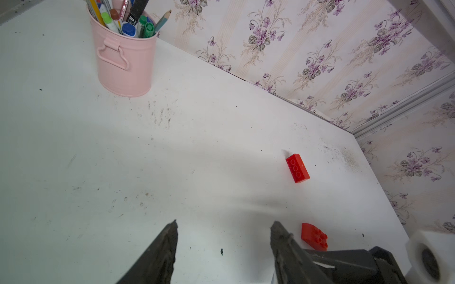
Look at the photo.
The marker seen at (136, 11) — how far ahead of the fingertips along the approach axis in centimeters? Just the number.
26.0
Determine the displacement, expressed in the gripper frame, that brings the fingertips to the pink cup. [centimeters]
left 15.3 / up 8.7 / forward 21.2
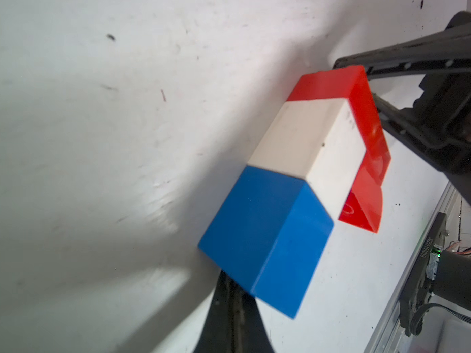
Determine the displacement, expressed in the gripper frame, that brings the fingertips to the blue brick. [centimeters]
right 1.0 / up 2.6 / back 0.6
